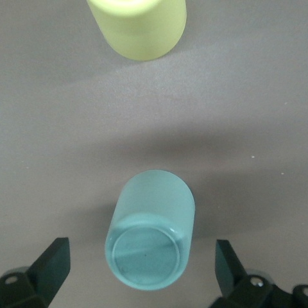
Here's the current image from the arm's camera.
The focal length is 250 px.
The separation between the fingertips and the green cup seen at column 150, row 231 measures 1.5 centimetres.
